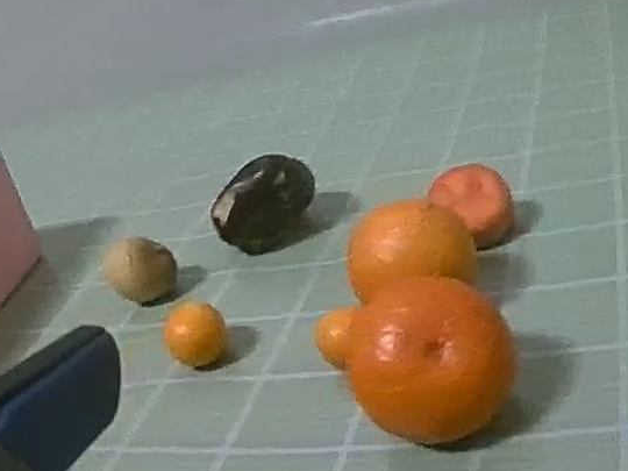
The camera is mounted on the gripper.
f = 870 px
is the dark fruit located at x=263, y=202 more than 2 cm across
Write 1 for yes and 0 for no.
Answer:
1
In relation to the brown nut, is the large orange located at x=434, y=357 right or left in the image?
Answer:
right
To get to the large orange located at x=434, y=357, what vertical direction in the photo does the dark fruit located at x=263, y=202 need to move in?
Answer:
down
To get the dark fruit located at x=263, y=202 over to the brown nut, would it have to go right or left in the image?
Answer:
left
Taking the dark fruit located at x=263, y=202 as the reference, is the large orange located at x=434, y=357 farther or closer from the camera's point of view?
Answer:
closer
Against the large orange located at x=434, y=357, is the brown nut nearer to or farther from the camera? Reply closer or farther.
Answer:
farther
